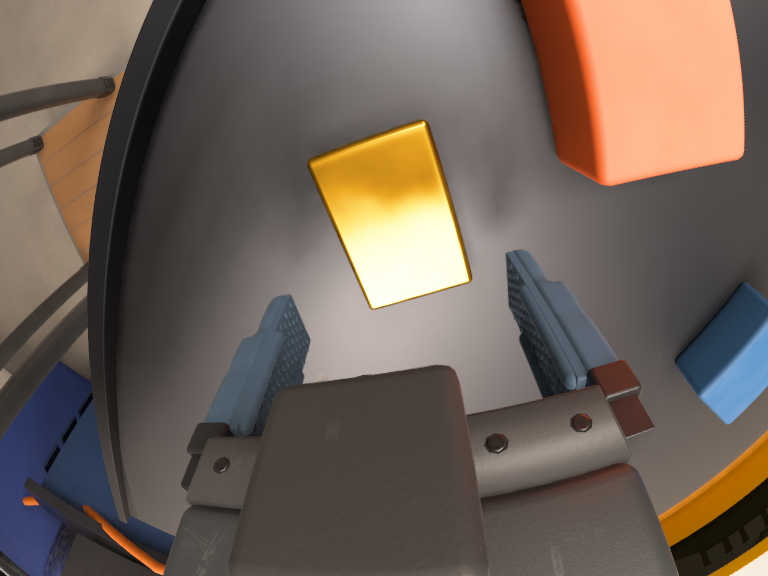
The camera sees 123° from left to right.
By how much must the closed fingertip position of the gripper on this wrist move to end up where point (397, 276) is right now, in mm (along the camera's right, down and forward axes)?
(-1, -11, 30)

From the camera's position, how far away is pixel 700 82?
91 mm

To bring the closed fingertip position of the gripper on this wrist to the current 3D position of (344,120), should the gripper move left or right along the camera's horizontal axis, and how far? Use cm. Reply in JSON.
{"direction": "left", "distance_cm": 2.7}

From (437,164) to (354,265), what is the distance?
2.61 inches

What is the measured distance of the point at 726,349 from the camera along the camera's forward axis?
0.190 m

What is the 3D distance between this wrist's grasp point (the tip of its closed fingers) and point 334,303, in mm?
65

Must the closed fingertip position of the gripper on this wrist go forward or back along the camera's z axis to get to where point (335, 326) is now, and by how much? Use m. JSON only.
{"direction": "forward", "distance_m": 0.063}

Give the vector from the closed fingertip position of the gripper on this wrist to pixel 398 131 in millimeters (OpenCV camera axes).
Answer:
(-1, -75, -9)

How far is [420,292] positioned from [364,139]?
8.5 centimetres

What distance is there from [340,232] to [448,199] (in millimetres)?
55

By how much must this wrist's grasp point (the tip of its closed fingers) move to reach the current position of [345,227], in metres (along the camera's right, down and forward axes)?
(-0.027, -0.035, 0.015)

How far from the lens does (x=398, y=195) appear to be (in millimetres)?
165

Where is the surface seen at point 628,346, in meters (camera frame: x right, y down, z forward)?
(0.190, 0.045, 0.230)

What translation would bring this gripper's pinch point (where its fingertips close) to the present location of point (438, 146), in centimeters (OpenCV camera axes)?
(1.9, -7.4, 0.5)

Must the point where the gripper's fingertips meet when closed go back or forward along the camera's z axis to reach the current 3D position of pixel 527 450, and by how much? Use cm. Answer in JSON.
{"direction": "back", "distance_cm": 9.9}

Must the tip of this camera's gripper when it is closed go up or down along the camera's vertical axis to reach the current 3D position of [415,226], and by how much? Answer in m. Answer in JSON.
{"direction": "up", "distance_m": 0.035}

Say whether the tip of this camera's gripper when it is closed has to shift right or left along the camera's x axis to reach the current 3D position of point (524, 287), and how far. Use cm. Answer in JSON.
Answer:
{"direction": "right", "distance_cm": 4.2}

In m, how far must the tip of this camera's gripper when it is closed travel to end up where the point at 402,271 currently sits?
0.031

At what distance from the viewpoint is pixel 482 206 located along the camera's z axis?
0.179 meters

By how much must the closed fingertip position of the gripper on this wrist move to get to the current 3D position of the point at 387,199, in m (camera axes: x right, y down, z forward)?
(-0.006, -0.047, 0.008)
